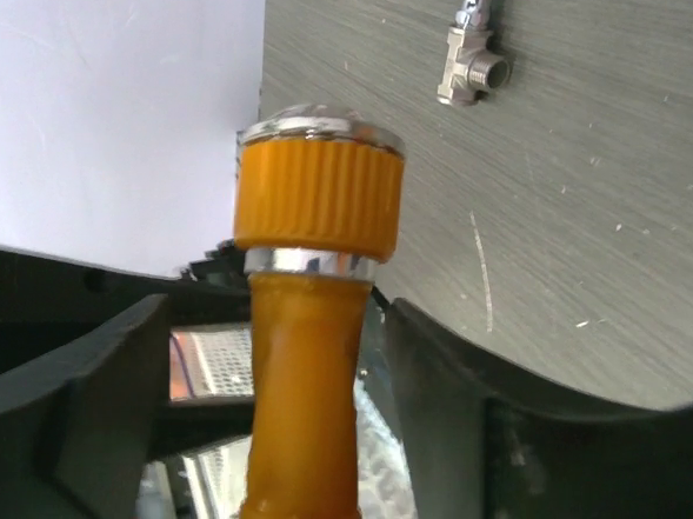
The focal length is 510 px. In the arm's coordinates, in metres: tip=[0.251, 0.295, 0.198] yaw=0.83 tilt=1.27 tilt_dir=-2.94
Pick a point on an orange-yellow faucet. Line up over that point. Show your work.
Orange-yellow faucet: at (322, 160)
Spot straight below the gripper: (682, 241)
Offset right in the image ≈ 0.039 m (measured in the arm's xy plane; from this camera angle, the point appears left of the landing spot)
Offset up in the image ≈ 0.046 m
Image right, in the arm's axes = (cos(yaw), sin(yaw)) = (cos(0.83), sin(0.83)) = (0.675, 0.738)
Image up, in the arm's axes = (-sin(yaw), cos(yaw)) = (-0.738, 0.675)
Move = offset right · image right + offset up · image up = 0.039 · (0.675, 0.738) + 0.046 · (-0.738, 0.675) = (-0.008, 0.060) m
Target = tip + move = (0.251, 0.295) + (-0.008, 0.060) = (0.243, 0.355) m
Length of the move = √((-0.008)² + 0.060²) = 0.061 m
Lined up before moving (within 0.02 m)? 0.061 ≥ 0.02, so no
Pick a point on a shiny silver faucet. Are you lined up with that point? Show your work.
Shiny silver faucet: at (486, 71)
Spot straight below the gripper: (682, 241)
Offset right in the image ≈ -0.103 m
Offset up in the image ≈ 0.073 m
Image right, in the arm's axes = (cos(yaw), sin(yaw)) = (cos(0.83), sin(0.83)) = (0.675, 0.738)
Image up, in the arm's axes = (-sin(yaw), cos(yaw)) = (-0.738, 0.675)
Move = offset right · image right + offset up · image up = -0.103 · (0.675, 0.738) + 0.073 · (-0.738, 0.675) = (-0.123, -0.027) m
Target = tip + move = (0.251, 0.295) + (-0.123, -0.027) = (0.128, 0.268) m
Length of the move = √((-0.123)² + (-0.027)²) = 0.126 m
Lined up (within 0.02 m)? 0.126 ≥ 0.02, so no
